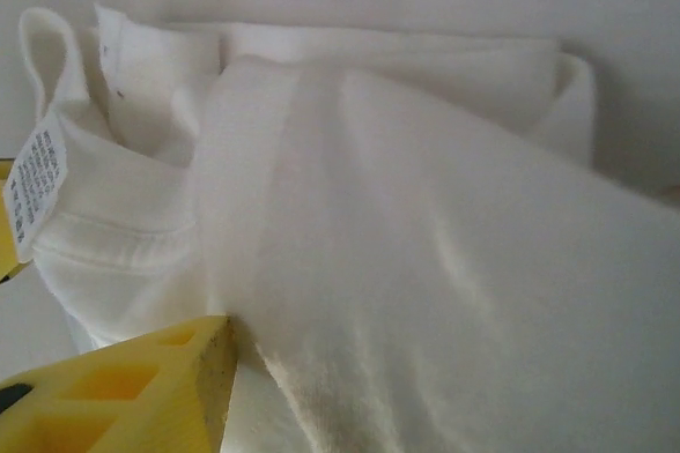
**Question:** what side of the gripper is the small printed label at (28,198) on, horizontally speaking, in this image?
**Answer:** left

**Question:** Retreating from the cloth at (440,286): gripper down or up in the image?
**Answer:** down

**Question:** Left or right: which way does the small printed label at (28,198) travel to reach the cloth at (440,286) in this shot?
**Answer:** right

**Question:** From what you can see on screen, is the cloth at (440,286) up or down from the small printed label at (28,198)?
**Answer:** down

**Question:** Say the robot moves its gripper 2.5 centimetres forward in the direction it's pointing. Would the fingertips end up short of where they'd be level with the small printed label at (28,198)?
**Answer:** yes

**Question:** Judging by depth from the camera, is the cloth at (440,286) closer or farther than the small printed label at (28,198)?
**Answer:** closer

